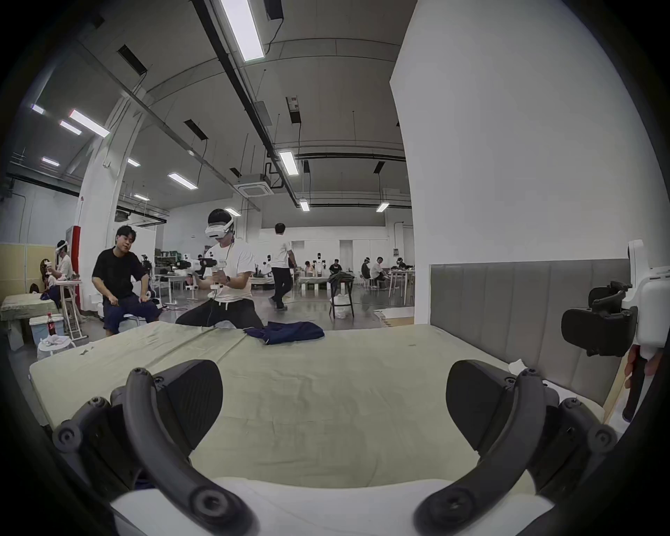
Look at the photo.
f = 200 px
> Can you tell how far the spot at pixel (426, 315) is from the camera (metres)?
Approximately 1.431 metres.
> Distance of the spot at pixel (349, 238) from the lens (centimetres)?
Its depth is about 785.6 centimetres.
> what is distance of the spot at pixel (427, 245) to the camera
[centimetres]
Depth: 141.6 centimetres.
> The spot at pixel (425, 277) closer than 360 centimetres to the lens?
yes
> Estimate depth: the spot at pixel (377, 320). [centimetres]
About 313.4 centimetres.
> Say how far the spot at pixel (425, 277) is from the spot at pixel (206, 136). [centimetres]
Around 723.9 centimetres, point to point.
